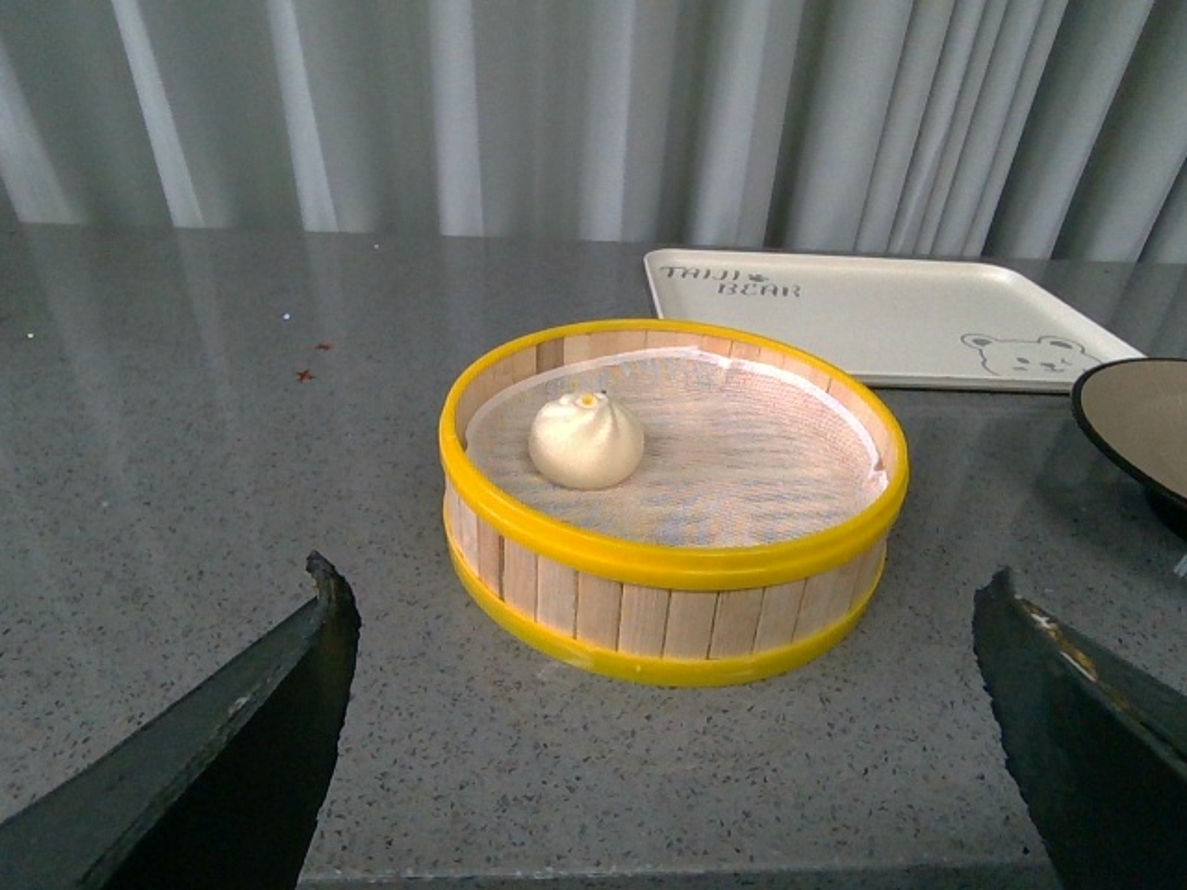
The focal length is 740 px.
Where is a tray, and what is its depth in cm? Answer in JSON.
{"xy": [1015, 342], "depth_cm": 62.3}
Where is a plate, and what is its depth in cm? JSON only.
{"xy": [1126, 403], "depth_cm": 44.2}
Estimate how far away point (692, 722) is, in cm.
27.8
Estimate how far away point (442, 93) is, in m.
0.705
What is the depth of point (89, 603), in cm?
31.6
